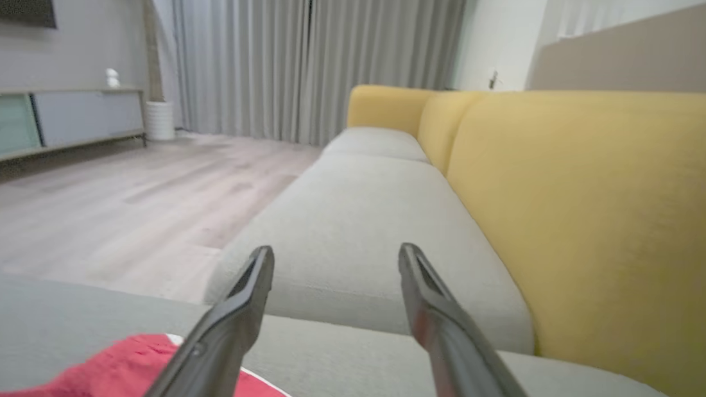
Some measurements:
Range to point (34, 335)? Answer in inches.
11.1 in.
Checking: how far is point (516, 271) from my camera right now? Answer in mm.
637 mm.
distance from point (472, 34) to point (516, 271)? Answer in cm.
263.7 cm.
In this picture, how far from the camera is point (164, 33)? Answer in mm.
3144 mm.
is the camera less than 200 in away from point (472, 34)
Yes.
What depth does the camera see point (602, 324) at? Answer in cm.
44.1 cm.
